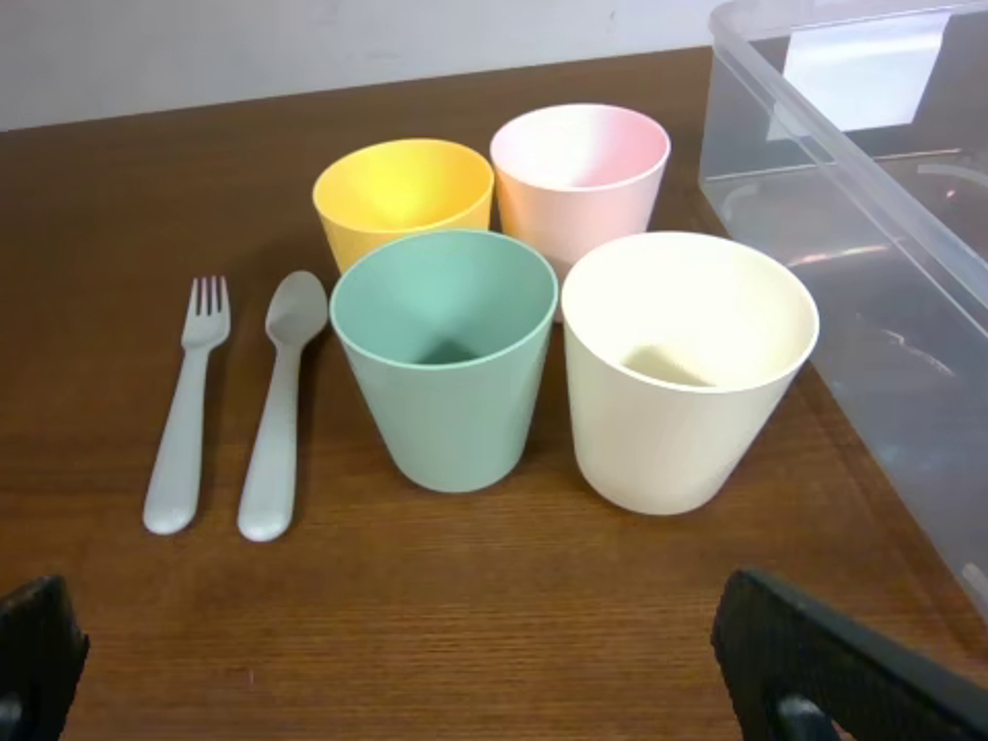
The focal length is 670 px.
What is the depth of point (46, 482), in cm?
30.4
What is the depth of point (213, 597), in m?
0.254
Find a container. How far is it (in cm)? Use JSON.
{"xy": [931, 357], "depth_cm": 21.4}
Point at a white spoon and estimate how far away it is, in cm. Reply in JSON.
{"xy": [295, 318], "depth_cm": 35.2}
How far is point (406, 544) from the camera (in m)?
0.260
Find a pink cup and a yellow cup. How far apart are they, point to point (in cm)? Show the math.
Pink cup: at (579, 155), depth ≈ 32.1 cm
Yellow cup: at (400, 188), depth ≈ 31.9 cm
Offset across the image ≈ 8.8 cm
Depth offset = 32.1 − 31.9 = 0.2 cm
Straight-line distance = √(offset across the image² + depth offset²) = √(8.8² + 0.2²) = 8.8 cm
